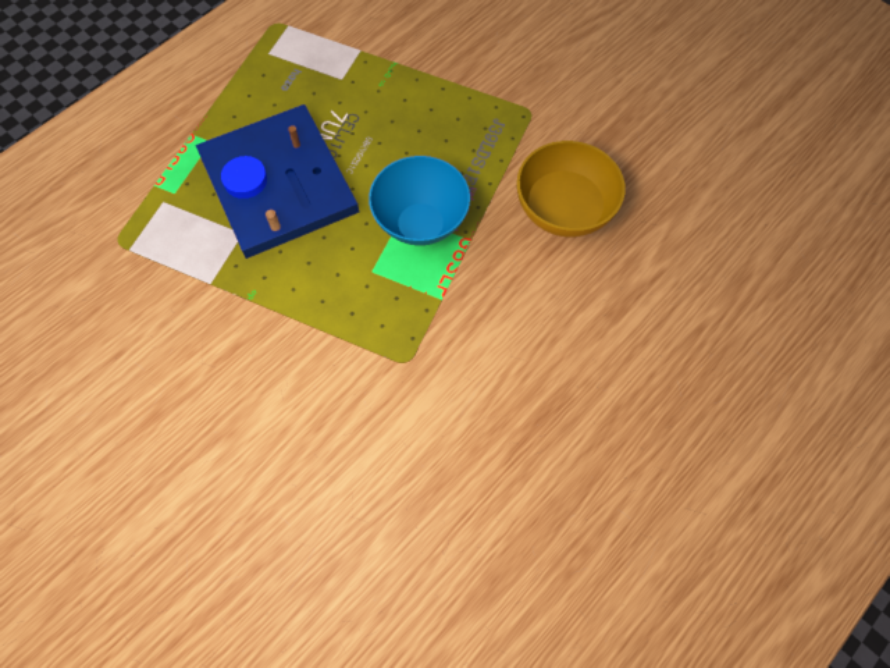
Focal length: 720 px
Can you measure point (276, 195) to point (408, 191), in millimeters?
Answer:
135 millimetres
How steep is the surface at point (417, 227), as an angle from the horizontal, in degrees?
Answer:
0 deg
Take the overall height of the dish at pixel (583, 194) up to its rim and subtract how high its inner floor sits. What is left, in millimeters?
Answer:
32 millimetres
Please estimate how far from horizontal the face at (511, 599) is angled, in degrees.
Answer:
0 deg
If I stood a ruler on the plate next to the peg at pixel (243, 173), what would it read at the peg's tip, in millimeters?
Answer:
11 millimetres
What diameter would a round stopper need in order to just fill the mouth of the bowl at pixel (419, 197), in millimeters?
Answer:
95 millimetres
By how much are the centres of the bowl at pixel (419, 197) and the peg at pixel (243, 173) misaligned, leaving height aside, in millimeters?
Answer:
186 millimetres
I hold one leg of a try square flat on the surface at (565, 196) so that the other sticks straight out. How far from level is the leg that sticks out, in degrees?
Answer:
90 deg
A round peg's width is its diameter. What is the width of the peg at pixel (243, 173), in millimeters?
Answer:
45 millimetres
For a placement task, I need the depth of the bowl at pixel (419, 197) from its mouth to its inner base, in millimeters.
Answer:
46 millimetres
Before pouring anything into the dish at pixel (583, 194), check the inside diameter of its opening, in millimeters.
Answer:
103 millimetres
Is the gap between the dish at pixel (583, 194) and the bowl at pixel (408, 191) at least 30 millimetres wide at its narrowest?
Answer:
yes
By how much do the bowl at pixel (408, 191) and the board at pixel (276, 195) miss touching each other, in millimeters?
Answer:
27 millimetres
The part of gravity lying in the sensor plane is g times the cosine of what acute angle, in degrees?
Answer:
66 deg
